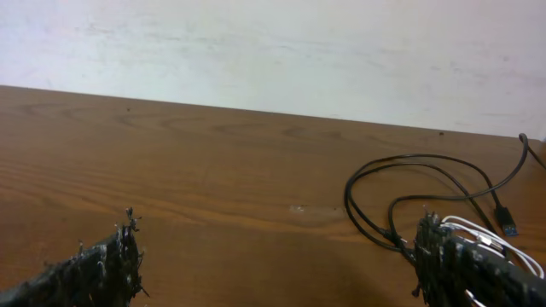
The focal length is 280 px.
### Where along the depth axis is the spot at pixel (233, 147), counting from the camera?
476 mm.

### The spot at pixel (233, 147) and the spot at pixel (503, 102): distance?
550 mm.

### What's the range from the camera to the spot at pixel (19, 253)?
271 mm.

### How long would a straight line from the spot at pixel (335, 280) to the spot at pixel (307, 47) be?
423 mm.

